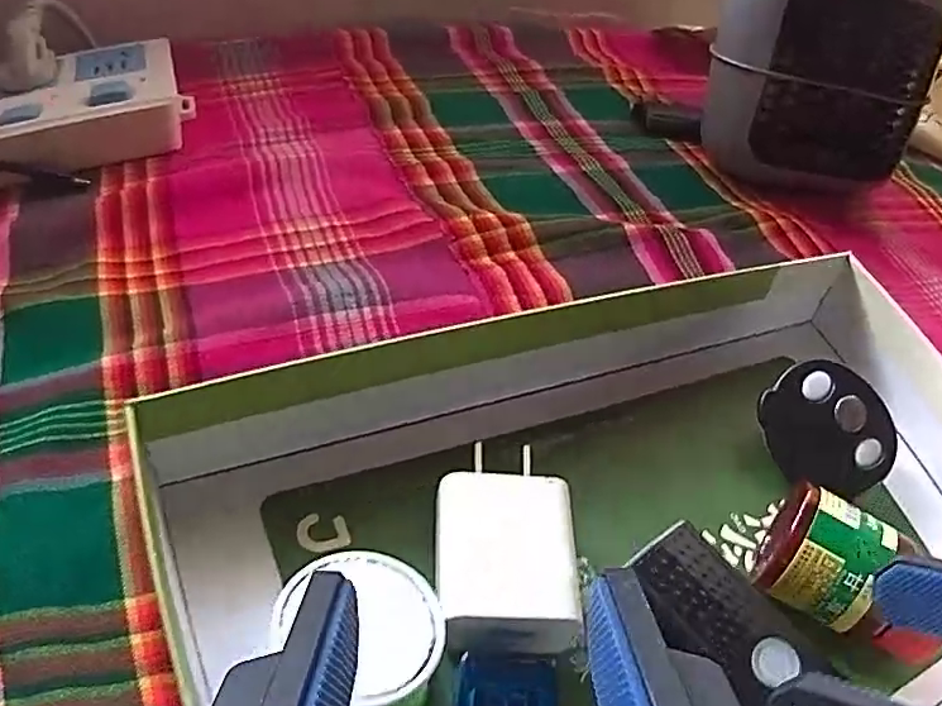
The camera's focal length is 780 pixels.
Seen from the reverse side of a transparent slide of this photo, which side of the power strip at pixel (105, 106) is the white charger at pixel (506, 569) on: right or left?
Left.
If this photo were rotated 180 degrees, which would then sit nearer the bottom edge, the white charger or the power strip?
The power strip.
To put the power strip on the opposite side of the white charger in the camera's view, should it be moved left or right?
Right.
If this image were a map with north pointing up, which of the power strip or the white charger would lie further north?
The power strip.
